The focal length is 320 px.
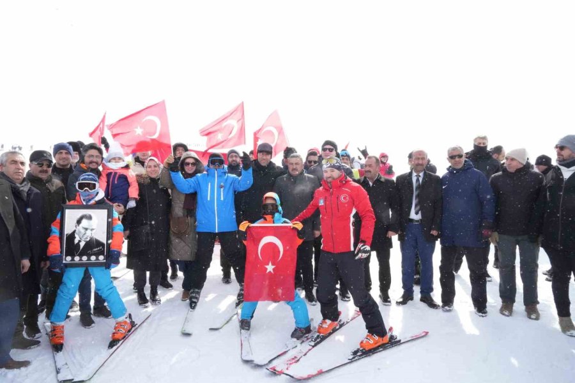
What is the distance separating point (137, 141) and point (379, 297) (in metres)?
5.74

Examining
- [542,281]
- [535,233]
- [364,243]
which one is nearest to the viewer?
[364,243]

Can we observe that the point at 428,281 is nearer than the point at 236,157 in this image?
Yes

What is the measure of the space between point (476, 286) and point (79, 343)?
5761mm

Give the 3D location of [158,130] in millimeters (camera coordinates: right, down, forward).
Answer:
(-2773, -1308, 6918)

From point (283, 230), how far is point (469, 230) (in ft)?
9.65

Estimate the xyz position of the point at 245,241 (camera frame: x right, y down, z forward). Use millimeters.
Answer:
(-574, 688, 4426)

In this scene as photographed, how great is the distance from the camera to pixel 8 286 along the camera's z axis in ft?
11.5

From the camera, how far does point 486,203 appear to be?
4.96 metres

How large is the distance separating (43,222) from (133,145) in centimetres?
290

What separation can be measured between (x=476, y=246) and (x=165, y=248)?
200 inches

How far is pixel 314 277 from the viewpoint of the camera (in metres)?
6.64

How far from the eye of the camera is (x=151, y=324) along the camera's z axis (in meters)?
4.72

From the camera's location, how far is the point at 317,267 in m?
6.41

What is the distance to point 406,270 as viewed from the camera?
18.0ft

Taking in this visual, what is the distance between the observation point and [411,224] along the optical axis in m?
5.41

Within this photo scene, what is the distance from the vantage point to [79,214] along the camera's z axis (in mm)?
4070

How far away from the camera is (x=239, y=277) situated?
5629mm

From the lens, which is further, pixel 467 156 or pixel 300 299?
pixel 467 156

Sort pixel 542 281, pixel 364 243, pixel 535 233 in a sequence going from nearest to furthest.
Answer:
pixel 364 243, pixel 535 233, pixel 542 281

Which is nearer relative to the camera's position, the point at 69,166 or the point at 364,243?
the point at 364,243

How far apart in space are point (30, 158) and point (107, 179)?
975 mm

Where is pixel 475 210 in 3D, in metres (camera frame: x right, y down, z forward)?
(2.94, 0.29, 5.05)
